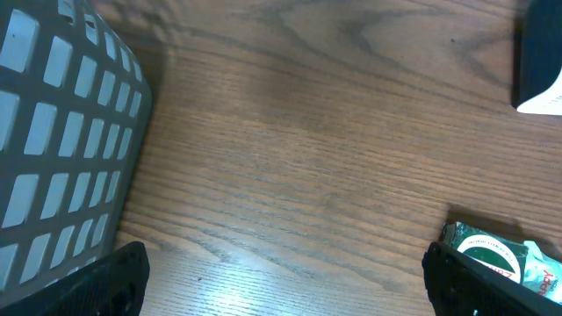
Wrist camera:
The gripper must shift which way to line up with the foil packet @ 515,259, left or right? Right
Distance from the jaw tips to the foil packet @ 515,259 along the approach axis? 11.1 centimeters
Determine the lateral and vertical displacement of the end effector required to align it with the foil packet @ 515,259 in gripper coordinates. Right by 20.2 centimeters, down by 11.3 centimeters
